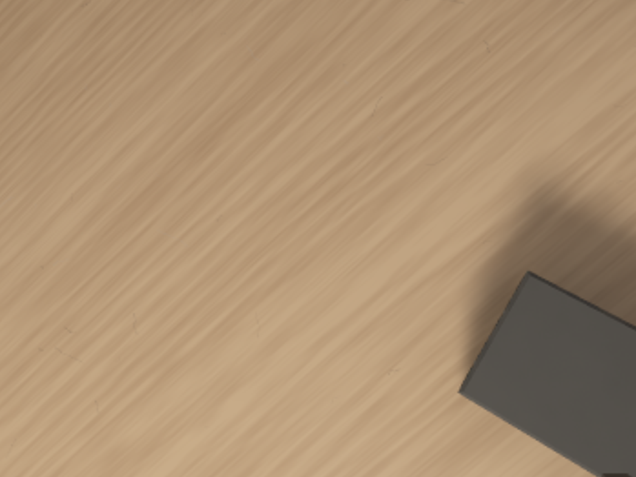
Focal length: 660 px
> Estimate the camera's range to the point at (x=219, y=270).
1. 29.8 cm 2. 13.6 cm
1
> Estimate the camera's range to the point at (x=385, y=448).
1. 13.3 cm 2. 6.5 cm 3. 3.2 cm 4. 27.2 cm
4
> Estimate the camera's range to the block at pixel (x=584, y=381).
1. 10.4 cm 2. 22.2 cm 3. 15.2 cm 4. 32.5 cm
2
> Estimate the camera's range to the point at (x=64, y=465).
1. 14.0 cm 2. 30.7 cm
2
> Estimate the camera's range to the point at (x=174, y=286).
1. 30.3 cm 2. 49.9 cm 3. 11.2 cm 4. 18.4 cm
1
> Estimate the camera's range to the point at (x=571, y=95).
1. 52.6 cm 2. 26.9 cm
2
